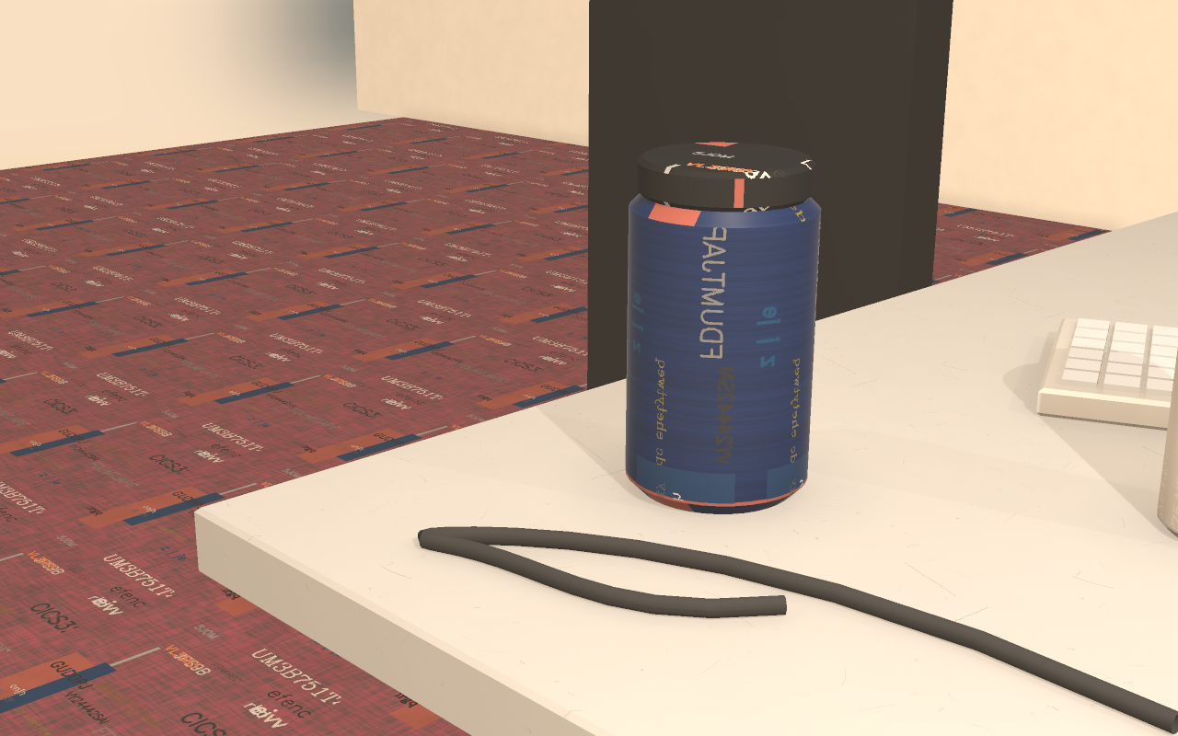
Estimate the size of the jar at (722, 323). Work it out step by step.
Real size ≈ 14.9 cm
Opposite edges: (718, 513), (726, 143)
Size in pixels = √((726 - 718)² + (513 - 143)²) = 370 px
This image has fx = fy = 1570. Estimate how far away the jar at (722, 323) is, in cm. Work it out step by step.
Depth = focal length · real size / size in pixels = 1570 · 14.9 / 370 = 63.2 cm
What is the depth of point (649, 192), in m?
0.607
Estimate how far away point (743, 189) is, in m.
0.588
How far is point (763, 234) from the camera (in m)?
0.592
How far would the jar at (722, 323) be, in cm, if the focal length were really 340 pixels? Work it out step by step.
Depth = focal length · real size / size in pixels = 340 · 14.9 / 370 = 13.7 cm
